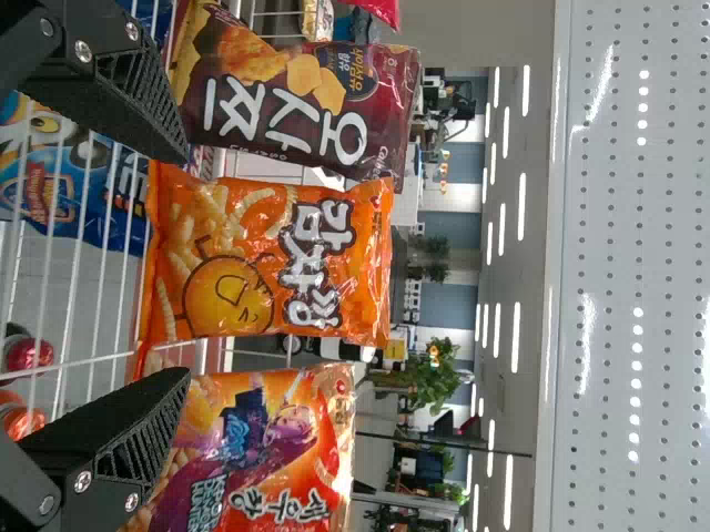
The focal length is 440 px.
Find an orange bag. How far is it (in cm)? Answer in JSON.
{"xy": [252, 257], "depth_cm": 37.3}
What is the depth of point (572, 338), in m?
0.398
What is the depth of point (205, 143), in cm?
39.6
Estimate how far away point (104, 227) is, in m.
0.399
